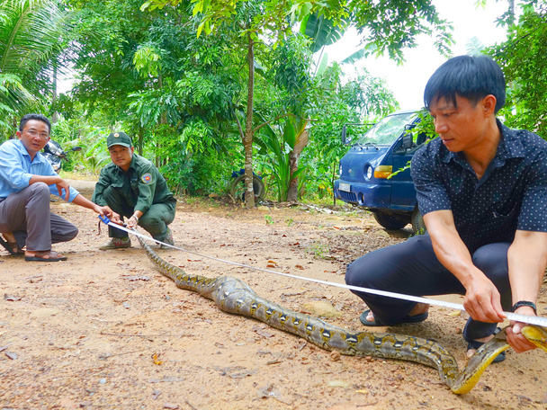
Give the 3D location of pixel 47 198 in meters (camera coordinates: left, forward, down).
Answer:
(2.70, 5.00, -0.08)

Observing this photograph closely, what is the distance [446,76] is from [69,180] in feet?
62.9

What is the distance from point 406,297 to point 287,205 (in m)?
11.7

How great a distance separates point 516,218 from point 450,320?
1.28m

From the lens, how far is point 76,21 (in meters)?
13.1

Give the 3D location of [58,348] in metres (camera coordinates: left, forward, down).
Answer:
(1.35, 2.65, 0.91)

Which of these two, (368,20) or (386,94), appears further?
(386,94)

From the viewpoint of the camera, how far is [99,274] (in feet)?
14.9

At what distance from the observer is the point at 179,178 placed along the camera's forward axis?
13184 millimetres

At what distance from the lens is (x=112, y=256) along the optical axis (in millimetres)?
5603

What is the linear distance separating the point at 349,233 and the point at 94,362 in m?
6.70

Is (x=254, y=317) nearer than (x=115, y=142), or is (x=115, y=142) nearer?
(x=254, y=317)

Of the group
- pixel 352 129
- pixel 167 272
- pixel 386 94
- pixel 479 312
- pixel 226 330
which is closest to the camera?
pixel 479 312

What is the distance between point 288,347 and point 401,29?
17.1ft

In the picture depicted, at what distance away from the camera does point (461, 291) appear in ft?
9.20

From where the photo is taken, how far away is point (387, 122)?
28.3 feet

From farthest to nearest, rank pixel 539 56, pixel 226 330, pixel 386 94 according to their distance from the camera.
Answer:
pixel 386 94, pixel 539 56, pixel 226 330

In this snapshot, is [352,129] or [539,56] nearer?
[539,56]

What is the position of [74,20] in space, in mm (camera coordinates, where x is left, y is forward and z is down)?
(6234, 13131, -5783)

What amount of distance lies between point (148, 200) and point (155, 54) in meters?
7.46

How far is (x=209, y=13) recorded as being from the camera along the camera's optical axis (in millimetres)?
4925

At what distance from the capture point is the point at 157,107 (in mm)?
12166

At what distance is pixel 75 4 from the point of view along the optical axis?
1555 centimetres
